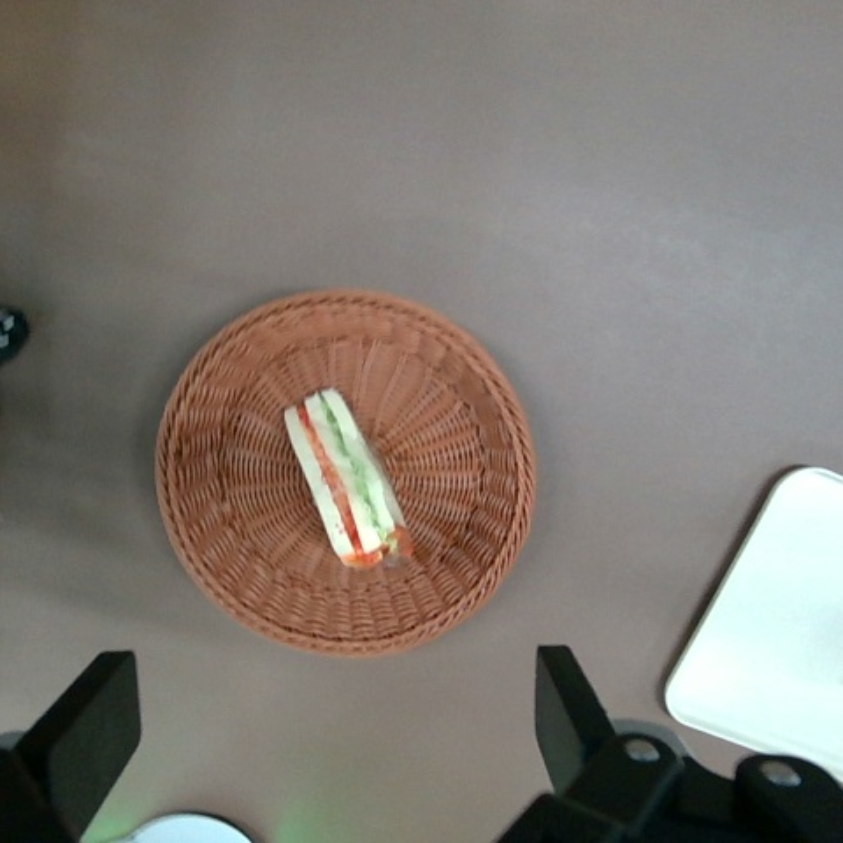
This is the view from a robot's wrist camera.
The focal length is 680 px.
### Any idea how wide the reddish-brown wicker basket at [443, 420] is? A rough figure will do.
29 centimeters

